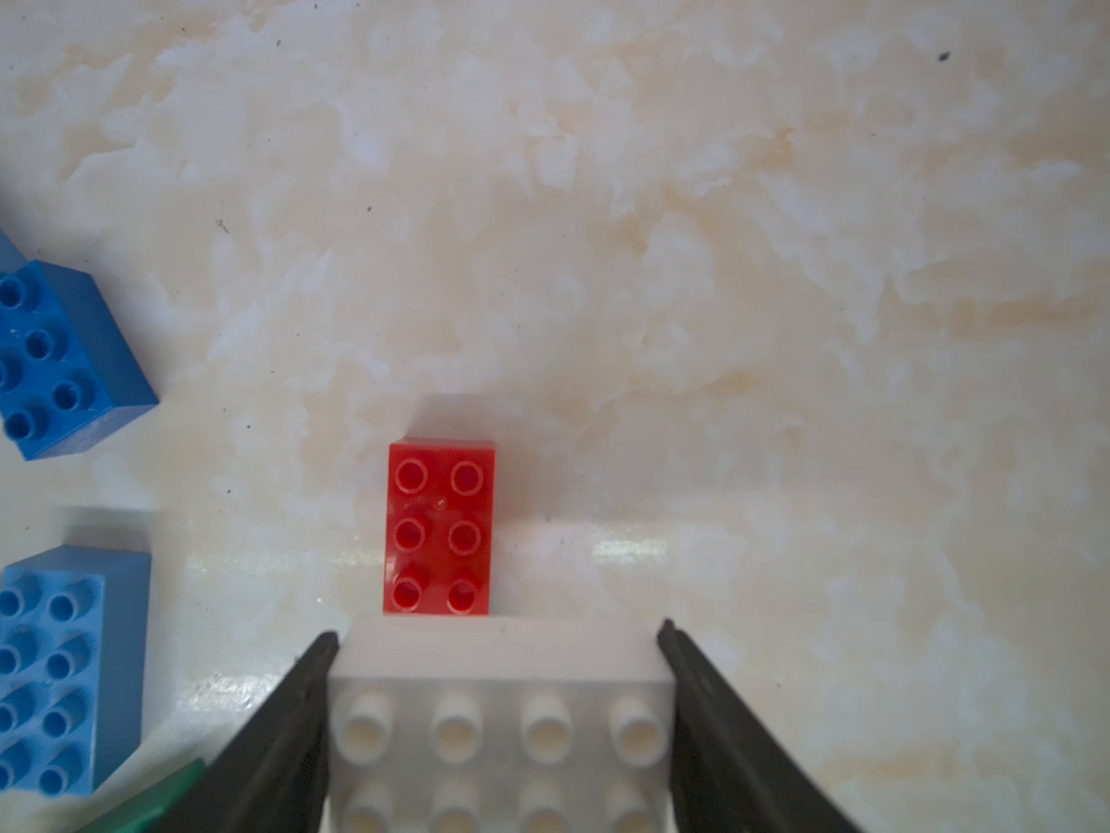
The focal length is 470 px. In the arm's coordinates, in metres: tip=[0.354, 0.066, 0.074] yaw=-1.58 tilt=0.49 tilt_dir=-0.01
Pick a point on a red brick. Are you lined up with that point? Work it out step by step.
Red brick: pixel (439, 529)
Spot straight below the gripper: (502, 669)
Gap right in the picture ~ -0.018 m
Gap up in the picture ~ 0.017 m
Picture right, in the arm's axes = (cos(yaw), sin(yaw)) = (cos(-1.58), sin(-1.58)) = (-0.009, -1.000)
Picture up, in the arm's axes = (-sin(yaw), cos(yaw)) = (1.000, -0.009)
Move = gap right * picture right + gap up * picture up = -0.018 * (-0.009, -1.000) + 0.017 * (1.000, -0.009) = (0.017, 0.018) m
Goal = tip + move = (0.354, 0.066) + (0.017, 0.018) = (0.371, 0.084) m
Length of the move = sqrt(0.017**2 + 0.018**2) = 0.025 m
Lined up (within 0.02 m)? 0.025 >= 0.02, so no
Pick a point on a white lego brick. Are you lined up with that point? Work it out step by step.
White lego brick: pixel (501, 722)
Spot straight below the gripper: (502, 669)
Gap right in the picture ~ 0.000 m
Gap up in the picture ~ 0.002 m
Picture right, in the arm's axes = (cos(yaw), sin(yaw)) = (cos(-1.58), sin(-1.58)) = (-0.009, -1.000)
Picture up, in the arm's axes = (-sin(yaw), cos(yaw)) = (1.000, -0.009)
Move = gap right * picture right + gap up * picture up = 0.000 * (-0.009, -1.000) + 0.002 * (1.000, -0.009) = (0.002, 0.000) m
Goal = tip + move = (0.354, 0.066) + (0.002, 0.000) = (0.356, 0.066) m
Length of the move = sqrt(0.002**2 + 0.000**2) = 0.002 m
Lined up (within 0.02 m)? 0.002 < 0.02, so yes
